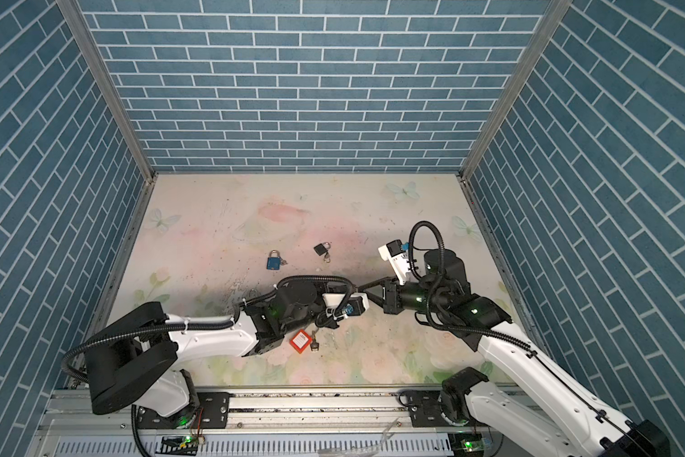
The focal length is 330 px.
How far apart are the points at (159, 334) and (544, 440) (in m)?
0.598
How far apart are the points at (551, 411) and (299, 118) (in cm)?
91.0
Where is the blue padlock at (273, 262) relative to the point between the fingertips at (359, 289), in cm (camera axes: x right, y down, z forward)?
-21.1, -2.1, 23.6
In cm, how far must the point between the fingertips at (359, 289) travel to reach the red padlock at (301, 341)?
21.6
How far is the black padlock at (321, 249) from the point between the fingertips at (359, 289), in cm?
28.3
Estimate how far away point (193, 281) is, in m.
0.960
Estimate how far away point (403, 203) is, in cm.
116.0
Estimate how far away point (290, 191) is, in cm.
119.3
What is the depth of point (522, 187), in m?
0.976
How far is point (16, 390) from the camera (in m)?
0.673
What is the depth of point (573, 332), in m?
0.797
